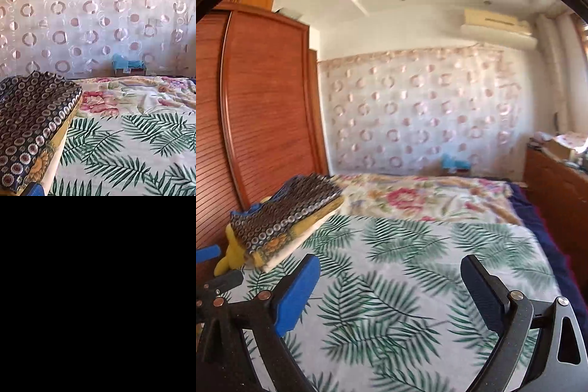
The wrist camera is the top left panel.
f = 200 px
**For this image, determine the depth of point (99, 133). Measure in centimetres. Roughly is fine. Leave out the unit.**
39

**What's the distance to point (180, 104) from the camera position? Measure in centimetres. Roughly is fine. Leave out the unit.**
108

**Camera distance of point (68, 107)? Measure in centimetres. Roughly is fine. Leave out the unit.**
37

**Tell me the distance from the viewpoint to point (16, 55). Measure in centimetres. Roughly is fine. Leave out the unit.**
195

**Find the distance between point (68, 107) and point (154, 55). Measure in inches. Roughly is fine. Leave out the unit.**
73

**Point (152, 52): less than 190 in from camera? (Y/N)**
Y

